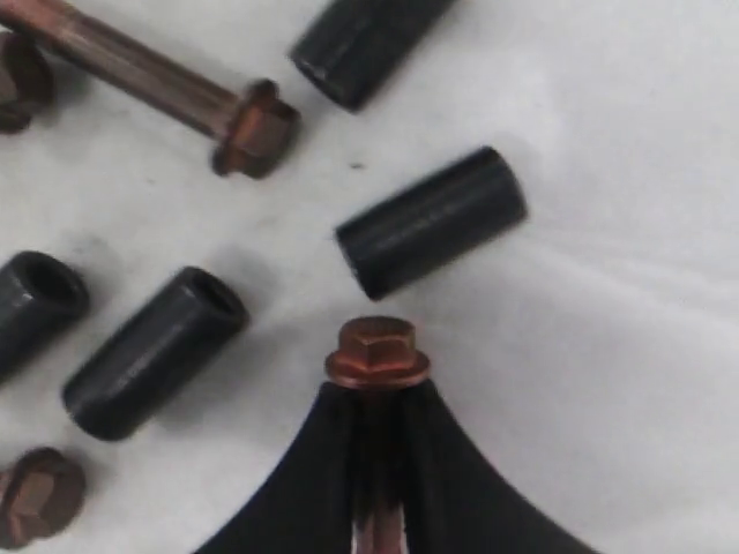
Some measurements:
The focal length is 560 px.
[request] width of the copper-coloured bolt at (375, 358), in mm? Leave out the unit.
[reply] 17
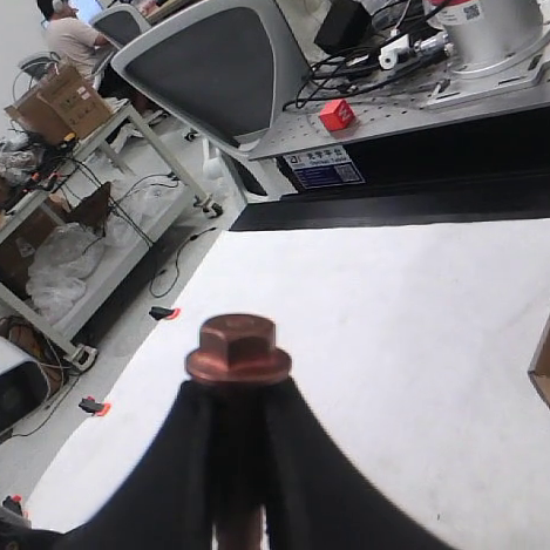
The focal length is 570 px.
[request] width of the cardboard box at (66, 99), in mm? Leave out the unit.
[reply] 262
